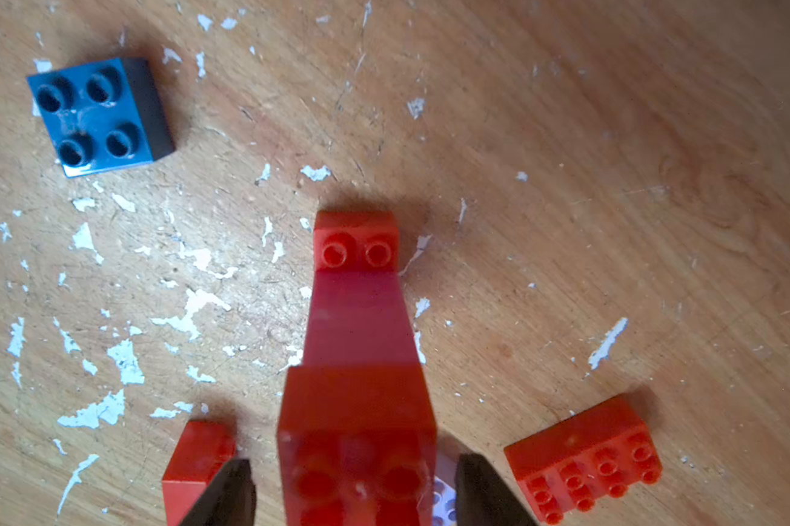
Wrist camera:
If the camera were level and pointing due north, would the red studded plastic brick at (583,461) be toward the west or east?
east

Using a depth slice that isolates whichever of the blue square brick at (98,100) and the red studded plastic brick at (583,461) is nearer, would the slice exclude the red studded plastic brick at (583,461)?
yes

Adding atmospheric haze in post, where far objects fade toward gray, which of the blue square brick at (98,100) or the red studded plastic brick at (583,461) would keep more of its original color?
the blue square brick

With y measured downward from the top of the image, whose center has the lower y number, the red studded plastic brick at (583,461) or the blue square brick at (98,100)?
the blue square brick

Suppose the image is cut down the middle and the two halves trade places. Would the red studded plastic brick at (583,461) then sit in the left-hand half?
yes

